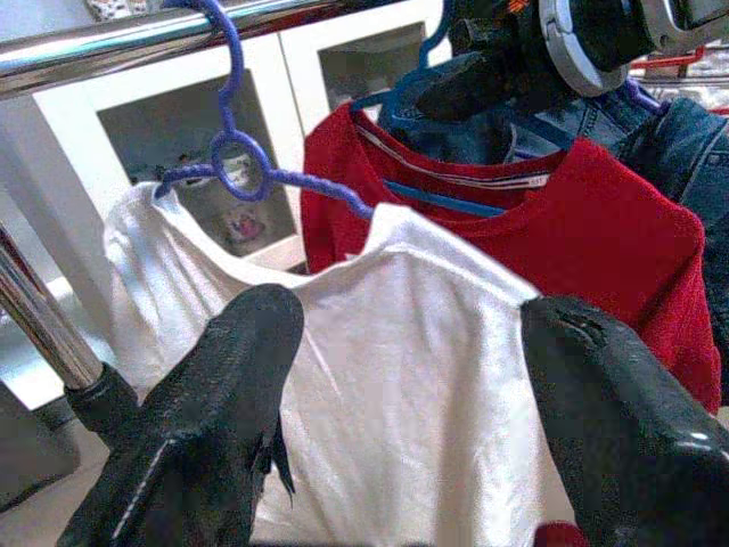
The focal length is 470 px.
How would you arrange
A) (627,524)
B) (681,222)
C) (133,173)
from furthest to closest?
(133,173)
(681,222)
(627,524)

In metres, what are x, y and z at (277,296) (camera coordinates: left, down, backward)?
(0.018, 0.005, -0.092)

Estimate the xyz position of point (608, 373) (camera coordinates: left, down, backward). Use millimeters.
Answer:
(-36, 15, -69)

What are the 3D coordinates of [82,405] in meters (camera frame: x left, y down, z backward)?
(0.168, 0.078, -0.271)

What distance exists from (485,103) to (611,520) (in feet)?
0.817

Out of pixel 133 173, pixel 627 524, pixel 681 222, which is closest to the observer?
pixel 627 524

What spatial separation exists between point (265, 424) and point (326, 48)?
2.704 feet

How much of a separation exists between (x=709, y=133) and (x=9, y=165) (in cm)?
114.0

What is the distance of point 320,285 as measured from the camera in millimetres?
279

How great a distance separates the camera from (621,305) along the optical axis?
0.923 ft

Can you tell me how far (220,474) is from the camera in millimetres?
65

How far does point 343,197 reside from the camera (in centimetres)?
27.4

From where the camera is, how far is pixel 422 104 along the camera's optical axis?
11.78 inches

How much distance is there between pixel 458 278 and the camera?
0.248 meters

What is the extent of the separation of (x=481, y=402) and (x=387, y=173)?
0.186 m

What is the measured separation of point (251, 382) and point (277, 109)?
0.784m

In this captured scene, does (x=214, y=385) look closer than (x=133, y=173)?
Yes

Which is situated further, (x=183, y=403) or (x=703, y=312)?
(x=703, y=312)

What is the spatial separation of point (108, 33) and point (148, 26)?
0.017 m

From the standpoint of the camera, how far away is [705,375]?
278 mm

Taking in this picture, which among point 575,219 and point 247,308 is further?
point 575,219

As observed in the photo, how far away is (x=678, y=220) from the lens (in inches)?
9.56

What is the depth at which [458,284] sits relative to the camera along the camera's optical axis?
0.250 meters
